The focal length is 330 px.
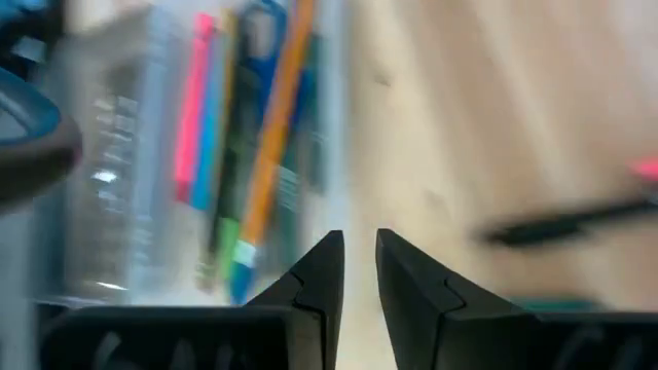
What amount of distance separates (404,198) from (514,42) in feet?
0.298

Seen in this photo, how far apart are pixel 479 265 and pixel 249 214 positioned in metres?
0.117

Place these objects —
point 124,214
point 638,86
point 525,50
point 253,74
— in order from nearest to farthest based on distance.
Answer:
point 638,86
point 525,50
point 253,74
point 124,214

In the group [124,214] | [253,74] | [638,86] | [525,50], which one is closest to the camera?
[638,86]

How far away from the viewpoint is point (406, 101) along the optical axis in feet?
0.578

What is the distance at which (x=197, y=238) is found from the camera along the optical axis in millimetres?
210

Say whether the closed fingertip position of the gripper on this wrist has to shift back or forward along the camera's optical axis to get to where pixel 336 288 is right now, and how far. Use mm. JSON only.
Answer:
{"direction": "back", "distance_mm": 37}

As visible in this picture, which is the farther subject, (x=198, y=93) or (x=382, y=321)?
(x=198, y=93)

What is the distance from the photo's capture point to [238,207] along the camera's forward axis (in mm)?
195

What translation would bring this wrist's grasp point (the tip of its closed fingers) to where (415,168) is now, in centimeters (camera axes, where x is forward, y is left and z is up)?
(5.9, -3.2, 2.9)

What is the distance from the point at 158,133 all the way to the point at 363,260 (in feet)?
0.492

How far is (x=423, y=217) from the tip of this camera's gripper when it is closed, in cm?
6.4

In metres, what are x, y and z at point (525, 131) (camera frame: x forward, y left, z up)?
(0.149, -0.088, 0.026)

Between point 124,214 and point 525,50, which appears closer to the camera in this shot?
point 525,50

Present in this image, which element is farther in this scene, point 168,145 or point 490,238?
point 168,145

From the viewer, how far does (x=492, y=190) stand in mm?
151

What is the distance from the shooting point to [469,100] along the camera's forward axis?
16.2cm

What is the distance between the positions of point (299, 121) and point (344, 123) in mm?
26

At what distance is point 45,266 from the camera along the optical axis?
26.6 centimetres

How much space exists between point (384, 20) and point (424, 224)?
118mm

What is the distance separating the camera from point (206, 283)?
0.658 feet

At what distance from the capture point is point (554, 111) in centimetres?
14.5

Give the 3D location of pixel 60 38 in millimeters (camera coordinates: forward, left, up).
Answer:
(335, 276, 152)

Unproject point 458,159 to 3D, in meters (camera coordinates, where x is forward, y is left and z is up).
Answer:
(0.160, -0.061, 0.014)

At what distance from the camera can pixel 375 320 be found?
0.165 m

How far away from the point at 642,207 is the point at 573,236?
25mm

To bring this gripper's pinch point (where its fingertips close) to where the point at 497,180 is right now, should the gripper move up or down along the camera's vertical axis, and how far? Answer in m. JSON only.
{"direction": "up", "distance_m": 0.023}
